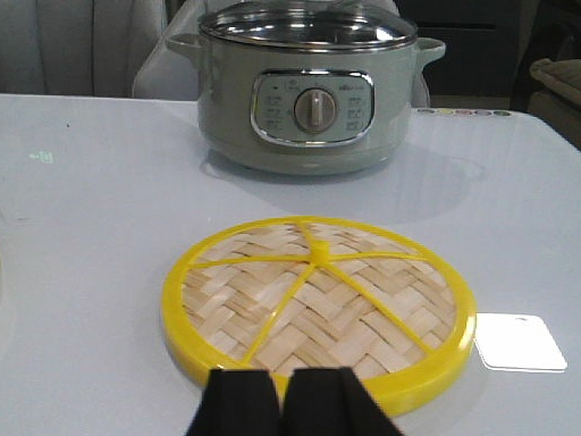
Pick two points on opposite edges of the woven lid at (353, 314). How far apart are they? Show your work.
Physical size: about 21.0 cm
Opposite edges: (165, 284), (472, 334)
Size in the image = sqrt((472 - 165)^2 + (334 - 284)^2) = 311 px
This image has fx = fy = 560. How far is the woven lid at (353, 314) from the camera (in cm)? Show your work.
Depth = focal length * physical size / size in the image = 560 * 21.0 / 311 = 37.8 cm
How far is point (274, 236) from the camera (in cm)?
44.1
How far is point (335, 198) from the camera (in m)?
0.579
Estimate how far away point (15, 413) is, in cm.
31.8
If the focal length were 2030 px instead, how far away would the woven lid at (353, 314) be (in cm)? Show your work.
Depth = focal length * physical size / size in the image = 2030 * 21.0 / 311 = 137.1 cm
